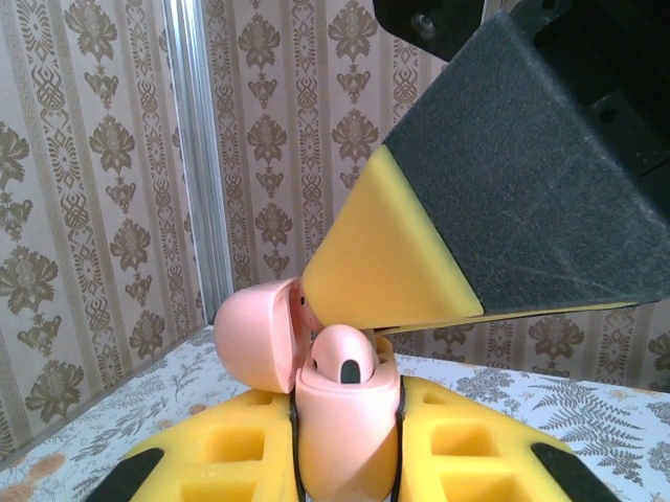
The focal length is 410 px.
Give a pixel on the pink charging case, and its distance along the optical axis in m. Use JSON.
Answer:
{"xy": [345, 455], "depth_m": 0.068}

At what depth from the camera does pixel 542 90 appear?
6.9cm

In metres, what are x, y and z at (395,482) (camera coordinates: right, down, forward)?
(0.010, 0.041, 0.072)

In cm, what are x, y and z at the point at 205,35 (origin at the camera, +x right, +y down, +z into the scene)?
(-20.0, -32.7, 61.0)

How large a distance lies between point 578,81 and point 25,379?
0.555m

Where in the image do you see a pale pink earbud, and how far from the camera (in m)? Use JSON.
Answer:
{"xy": [345, 364], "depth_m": 0.073}

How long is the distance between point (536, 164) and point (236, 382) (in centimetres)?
50.5

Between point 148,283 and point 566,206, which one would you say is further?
point 148,283

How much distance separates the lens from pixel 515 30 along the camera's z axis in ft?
0.234

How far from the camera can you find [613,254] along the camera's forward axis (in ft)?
0.206

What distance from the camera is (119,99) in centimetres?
52.8

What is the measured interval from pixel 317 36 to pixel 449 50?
48.5 centimetres

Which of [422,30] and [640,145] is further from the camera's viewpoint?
[422,30]

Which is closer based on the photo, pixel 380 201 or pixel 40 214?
pixel 380 201

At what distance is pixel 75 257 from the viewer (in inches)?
19.06

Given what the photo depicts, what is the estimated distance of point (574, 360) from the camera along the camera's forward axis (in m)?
0.553

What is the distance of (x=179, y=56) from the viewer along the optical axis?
60.2 cm

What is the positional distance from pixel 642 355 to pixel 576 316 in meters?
0.092

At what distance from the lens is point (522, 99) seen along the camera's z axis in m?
0.069
